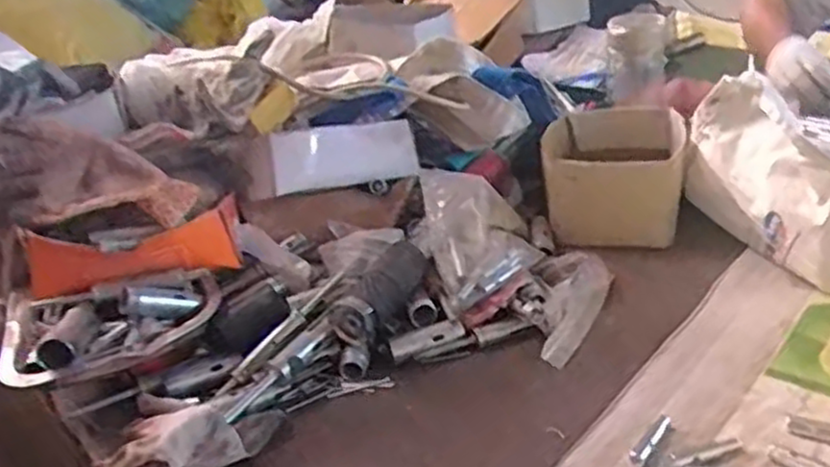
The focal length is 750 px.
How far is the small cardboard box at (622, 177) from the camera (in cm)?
82.2
